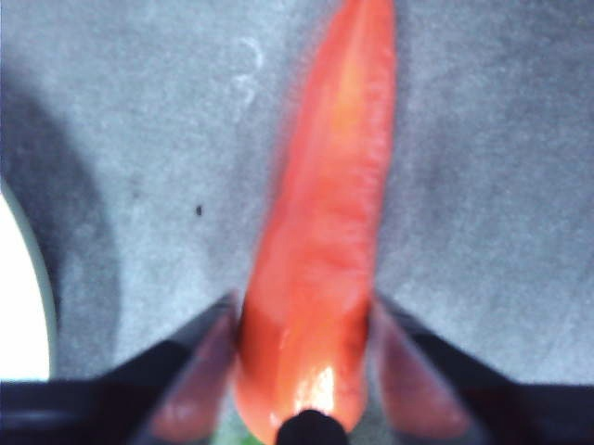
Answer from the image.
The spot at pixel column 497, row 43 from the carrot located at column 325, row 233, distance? Roughly 8.5 cm in a straight line.
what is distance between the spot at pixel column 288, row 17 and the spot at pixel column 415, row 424 Estimated: 12.7 cm.
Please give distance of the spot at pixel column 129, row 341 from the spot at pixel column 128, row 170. Roughly 7.2 cm in a straight line.
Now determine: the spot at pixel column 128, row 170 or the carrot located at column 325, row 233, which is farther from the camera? That's the spot at pixel column 128, row 170.
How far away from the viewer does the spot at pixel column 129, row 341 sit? Maybe 10.4 cm.
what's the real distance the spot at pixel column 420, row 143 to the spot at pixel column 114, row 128 It's about 10.9 cm.
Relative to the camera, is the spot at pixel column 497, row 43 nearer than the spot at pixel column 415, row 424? No.
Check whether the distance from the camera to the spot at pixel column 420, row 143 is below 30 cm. Yes.
